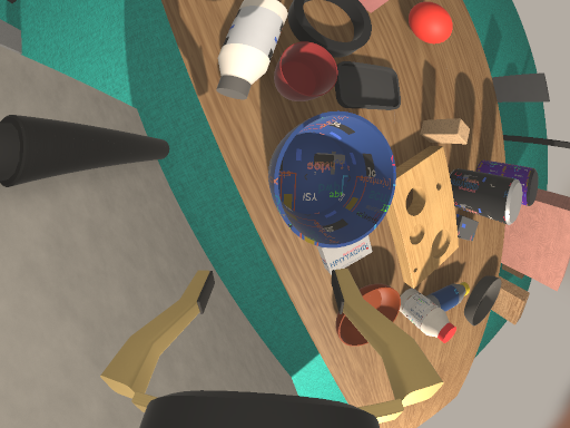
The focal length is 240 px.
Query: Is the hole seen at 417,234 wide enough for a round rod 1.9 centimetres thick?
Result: yep
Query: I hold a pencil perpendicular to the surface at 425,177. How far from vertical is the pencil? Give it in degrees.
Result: 0°
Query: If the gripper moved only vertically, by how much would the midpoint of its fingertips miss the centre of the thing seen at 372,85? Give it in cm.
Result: 21.7 centimetres
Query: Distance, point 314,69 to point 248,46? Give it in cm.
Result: 8.6 centimetres
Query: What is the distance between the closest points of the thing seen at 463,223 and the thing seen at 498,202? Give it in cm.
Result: 1.8 centimetres
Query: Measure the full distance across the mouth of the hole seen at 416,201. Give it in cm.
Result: 4.0 centimetres
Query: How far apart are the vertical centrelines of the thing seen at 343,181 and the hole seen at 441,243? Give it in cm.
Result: 24.3 centimetres
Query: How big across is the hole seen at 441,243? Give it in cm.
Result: 5.0 centimetres
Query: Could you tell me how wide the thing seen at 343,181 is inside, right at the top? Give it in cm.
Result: 10.9 centimetres
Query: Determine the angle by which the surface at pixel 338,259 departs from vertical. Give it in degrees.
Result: 90°
